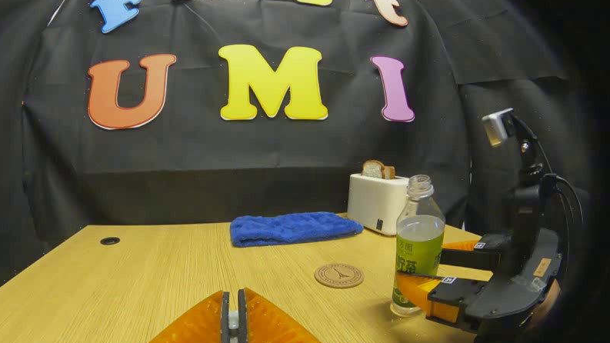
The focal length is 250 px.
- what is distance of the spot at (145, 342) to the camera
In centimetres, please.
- 16.6 centimetres.
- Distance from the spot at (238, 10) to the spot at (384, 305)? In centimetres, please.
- 100.3 centimetres.
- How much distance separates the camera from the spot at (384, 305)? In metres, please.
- 0.299 metres.
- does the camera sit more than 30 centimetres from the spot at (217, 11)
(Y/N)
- Y.
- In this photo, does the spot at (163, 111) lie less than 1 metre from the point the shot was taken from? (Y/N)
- Y.
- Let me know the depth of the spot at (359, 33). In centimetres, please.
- 82.4 centimetres.
